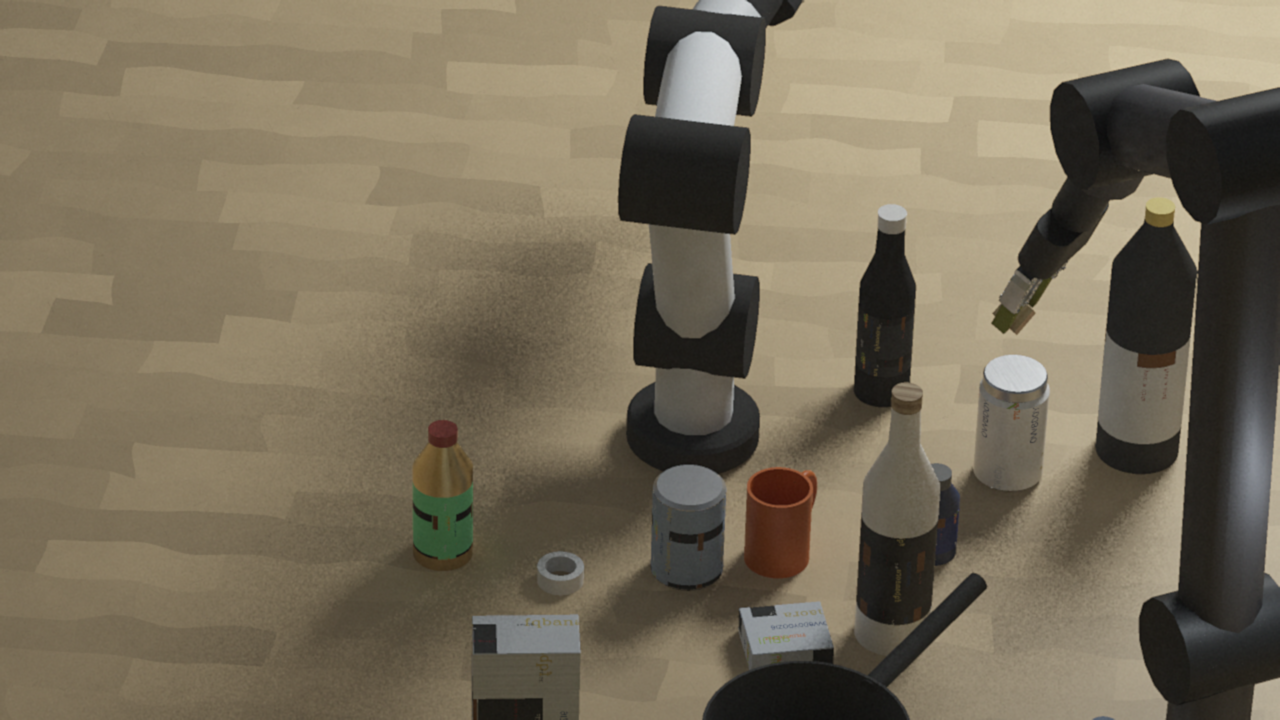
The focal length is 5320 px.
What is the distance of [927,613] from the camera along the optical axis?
17.387ft

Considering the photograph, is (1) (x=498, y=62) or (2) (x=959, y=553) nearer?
(2) (x=959, y=553)

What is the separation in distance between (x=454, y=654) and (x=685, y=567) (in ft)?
0.834

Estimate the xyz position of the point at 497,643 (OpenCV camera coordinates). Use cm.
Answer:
(-13.5, 26.9, 503.8)

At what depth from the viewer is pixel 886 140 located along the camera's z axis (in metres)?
6.052

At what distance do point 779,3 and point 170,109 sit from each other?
765 mm

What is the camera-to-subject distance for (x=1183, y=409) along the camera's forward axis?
18.542ft

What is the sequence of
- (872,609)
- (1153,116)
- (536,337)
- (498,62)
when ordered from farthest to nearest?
(498,62)
(536,337)
(872,609)
(1153,116)

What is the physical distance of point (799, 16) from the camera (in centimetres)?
625.9

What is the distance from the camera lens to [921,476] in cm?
519.7

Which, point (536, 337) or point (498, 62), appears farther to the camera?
point (498, 62)

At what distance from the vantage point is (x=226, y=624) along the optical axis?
532.6 centimetres

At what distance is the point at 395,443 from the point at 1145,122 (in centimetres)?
102.6

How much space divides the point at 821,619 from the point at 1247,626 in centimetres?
49.7

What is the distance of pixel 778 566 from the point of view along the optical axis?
17.702ft

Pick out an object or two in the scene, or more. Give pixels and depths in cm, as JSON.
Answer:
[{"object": "bottle", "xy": [442, 501], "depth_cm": 534.9}]

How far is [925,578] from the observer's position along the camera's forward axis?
5.265 meters

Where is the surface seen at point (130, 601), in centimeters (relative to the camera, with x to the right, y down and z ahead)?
(-51.3, 24.3, 535.2)
